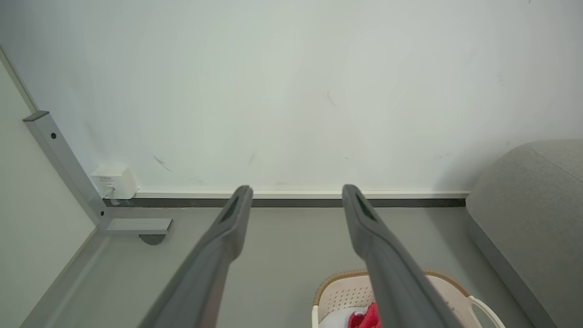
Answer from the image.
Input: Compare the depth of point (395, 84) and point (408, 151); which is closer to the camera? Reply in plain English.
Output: The closer one is point (395, 84).
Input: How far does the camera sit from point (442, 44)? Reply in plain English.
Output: Roughly 48.3 cm from the viewpoint.
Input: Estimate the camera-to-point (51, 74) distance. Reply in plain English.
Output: I'd say 49.2 cm.
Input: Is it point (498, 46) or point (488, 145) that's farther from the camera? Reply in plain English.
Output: My answer is point (488, 145).
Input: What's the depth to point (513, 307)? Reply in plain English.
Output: About 50.8 cm from the camera.
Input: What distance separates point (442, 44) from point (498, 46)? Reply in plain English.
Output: Roughly 13.9 cm.
